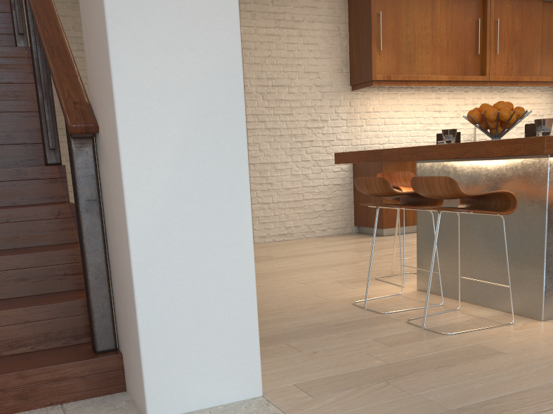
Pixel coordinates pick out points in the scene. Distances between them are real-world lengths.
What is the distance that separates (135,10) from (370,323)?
1978 mm

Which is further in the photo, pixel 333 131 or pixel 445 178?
pixel 333 131

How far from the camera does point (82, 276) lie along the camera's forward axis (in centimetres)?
279

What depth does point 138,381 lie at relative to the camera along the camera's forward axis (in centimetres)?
215

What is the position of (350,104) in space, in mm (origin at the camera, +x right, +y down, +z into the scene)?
(856, -1175, 7370)

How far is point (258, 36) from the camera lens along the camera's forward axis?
6850 mm

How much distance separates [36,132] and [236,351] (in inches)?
74.6

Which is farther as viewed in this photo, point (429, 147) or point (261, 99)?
point (261, 99)

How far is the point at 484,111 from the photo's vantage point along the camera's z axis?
3.50 metres

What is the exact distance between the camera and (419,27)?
23.7ft

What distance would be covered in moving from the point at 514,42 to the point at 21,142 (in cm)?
637

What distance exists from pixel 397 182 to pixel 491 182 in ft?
3.78

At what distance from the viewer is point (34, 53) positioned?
322cm

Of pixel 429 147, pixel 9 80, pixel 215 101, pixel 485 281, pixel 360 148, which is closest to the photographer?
pixel 215 101

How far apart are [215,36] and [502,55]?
6.46 metres

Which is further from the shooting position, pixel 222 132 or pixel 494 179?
pixel 494 179

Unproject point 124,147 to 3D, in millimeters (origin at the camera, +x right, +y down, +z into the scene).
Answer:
(-489, -190, 2019)

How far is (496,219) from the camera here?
3.37 metres

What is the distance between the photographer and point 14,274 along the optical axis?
2666 mm

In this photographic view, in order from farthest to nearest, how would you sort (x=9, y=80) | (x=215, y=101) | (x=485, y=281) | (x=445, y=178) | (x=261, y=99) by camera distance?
(x=261, y=99) > (x=9, y=80) > (x=485, y=281) > (x=445, y=178) > (x=215, y=101)

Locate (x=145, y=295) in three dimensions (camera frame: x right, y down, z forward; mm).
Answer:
(-447, 298, 2058)

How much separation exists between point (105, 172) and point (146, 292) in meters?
0.50

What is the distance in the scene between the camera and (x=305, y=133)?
713 centimetres
